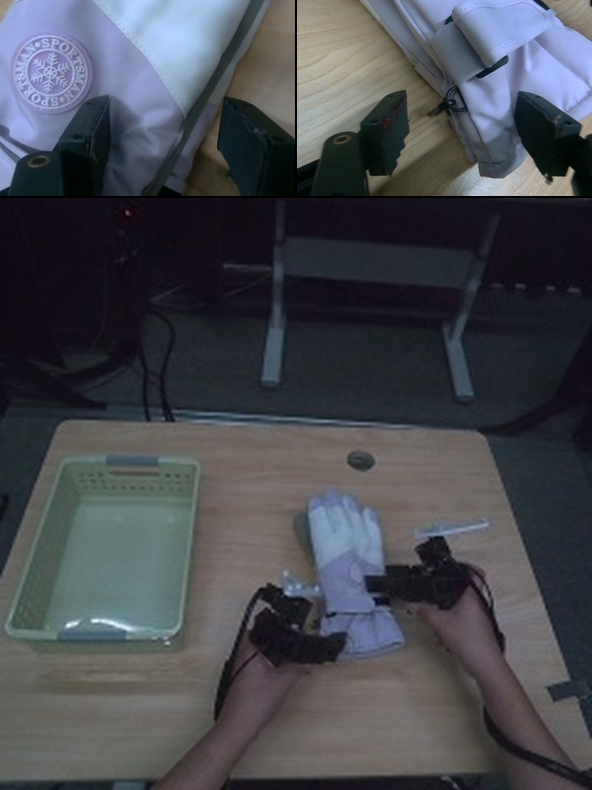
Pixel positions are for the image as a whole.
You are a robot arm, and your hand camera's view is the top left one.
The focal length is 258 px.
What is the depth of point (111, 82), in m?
0.10
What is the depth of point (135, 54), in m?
0.10
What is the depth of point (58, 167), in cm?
6.5
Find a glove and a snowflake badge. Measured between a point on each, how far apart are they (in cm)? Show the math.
Glove: at (126, 35), depth ~ 9.6 cm
Snowflake badge: at (51, 72), depth ~ 9.5 cm
Difference across the image ~ 3.1 cm
Depth difference = 9.6 - 9.5 = 0.1 cm
Distance = sqrt(difference across the image**2 + depth difference**2) = sqrt(3.1**2 + 0.1**2) = 3.1 cm
